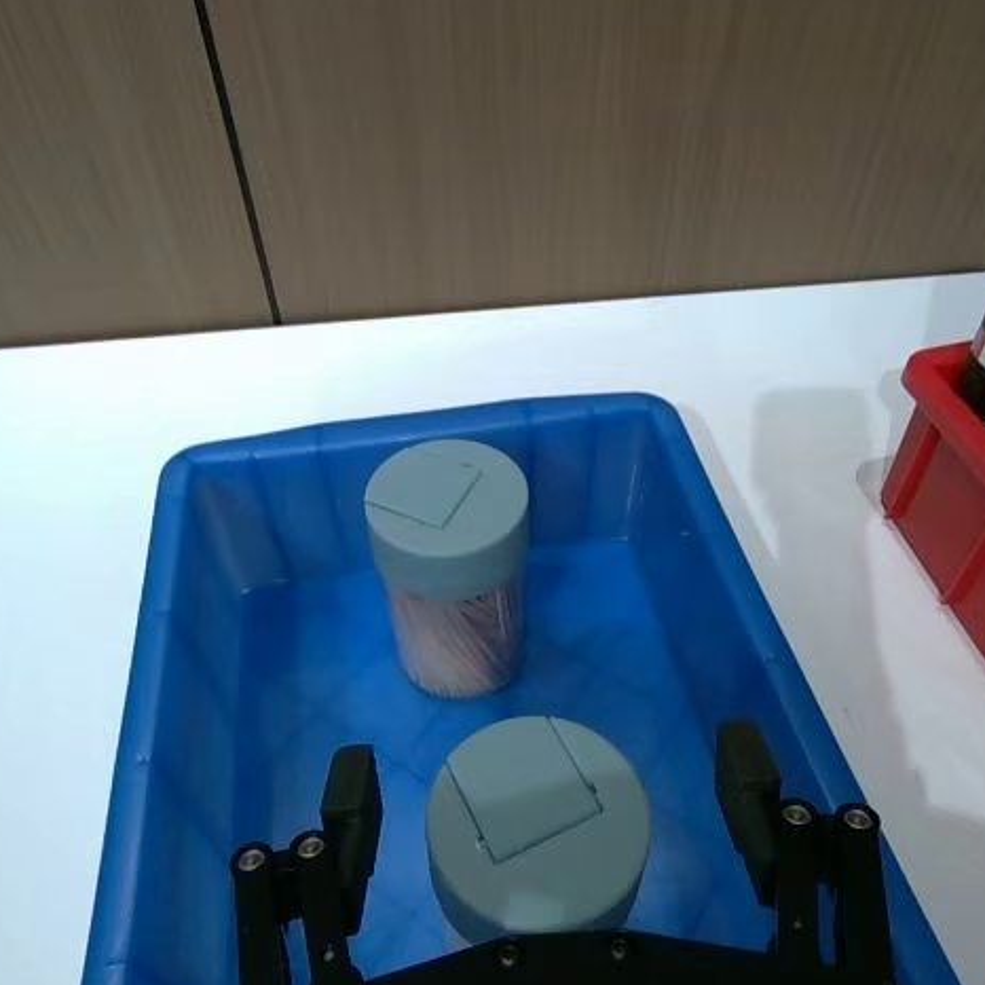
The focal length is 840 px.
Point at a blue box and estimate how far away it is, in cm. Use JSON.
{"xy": [267, 668], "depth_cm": 30.2}
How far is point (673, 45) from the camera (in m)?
0.39
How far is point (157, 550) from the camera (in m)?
0.25
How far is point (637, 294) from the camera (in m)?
0.49
